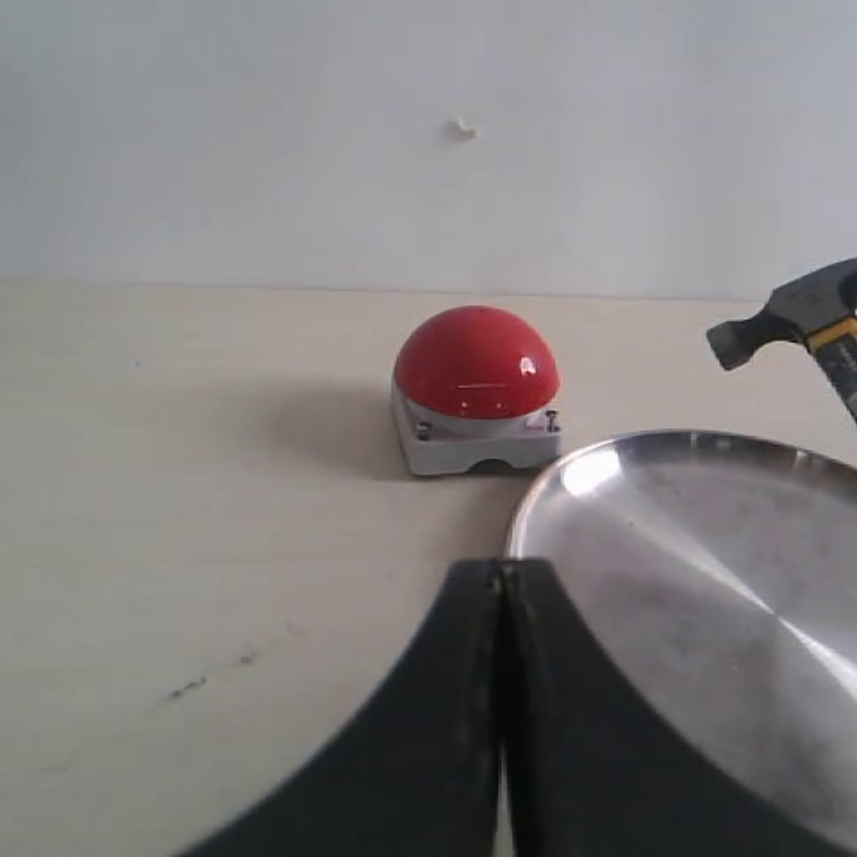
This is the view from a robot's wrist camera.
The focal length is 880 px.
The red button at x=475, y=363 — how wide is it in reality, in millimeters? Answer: 94
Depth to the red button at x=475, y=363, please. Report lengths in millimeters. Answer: 461
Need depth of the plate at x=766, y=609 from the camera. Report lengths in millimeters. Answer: 412
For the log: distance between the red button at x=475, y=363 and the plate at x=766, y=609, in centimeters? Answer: 18.6
